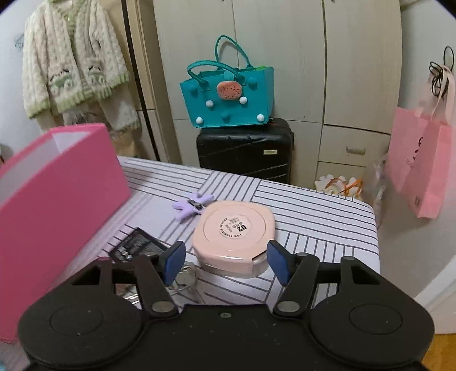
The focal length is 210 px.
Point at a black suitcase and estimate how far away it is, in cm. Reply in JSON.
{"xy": [245, 150], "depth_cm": 74.0}
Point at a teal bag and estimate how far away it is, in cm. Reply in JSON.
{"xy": [228, 95], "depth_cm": 64.8}
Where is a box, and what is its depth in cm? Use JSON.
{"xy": [54, 200], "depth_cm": 16.9}
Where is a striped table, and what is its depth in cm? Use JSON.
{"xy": [313, 214], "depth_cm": 22.9}
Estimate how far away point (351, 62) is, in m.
0.594
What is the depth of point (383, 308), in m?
0.046
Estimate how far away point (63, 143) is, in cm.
28.7
